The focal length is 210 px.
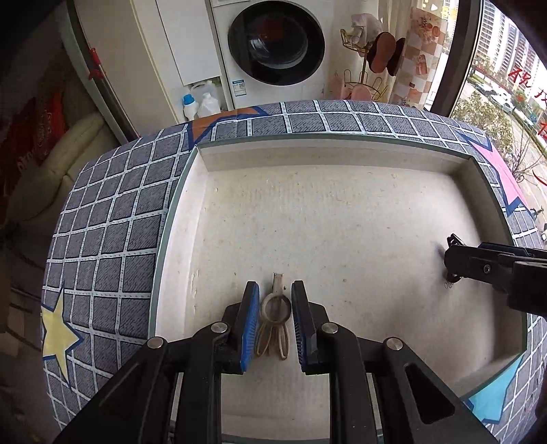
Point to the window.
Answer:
[495,85]

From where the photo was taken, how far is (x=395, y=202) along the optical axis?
0.157 metres

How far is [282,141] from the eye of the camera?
16.2 centimetres

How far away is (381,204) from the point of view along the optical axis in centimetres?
15.8

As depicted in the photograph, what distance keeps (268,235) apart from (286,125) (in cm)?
13.6

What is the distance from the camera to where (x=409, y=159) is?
16.5 centimetres

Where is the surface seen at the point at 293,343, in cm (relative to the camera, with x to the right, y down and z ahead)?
(1.1, 6.8, 11.7)

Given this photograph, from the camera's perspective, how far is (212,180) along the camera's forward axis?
184mm

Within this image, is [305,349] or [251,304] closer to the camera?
[305,349]

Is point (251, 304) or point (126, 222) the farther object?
point (126, 222)

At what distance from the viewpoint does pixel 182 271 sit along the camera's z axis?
0.139 meters

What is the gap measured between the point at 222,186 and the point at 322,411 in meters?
0.192

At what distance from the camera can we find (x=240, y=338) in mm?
71

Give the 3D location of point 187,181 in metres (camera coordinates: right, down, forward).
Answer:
(-0.070, -0.041, 0.153)

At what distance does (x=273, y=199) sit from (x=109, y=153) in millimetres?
286

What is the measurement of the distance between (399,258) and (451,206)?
0.306 feet

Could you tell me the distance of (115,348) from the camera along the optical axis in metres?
0.120
